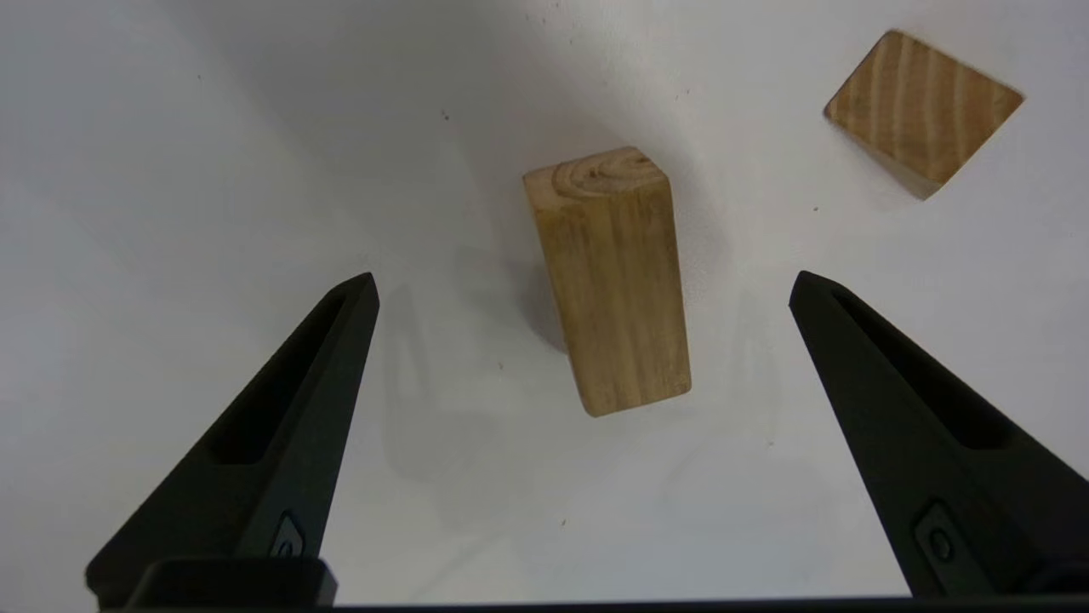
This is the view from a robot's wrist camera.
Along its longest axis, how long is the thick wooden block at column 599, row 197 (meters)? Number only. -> 0.064
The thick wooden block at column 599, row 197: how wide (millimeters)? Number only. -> 29
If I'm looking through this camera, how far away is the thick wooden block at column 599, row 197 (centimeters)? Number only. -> 11.2
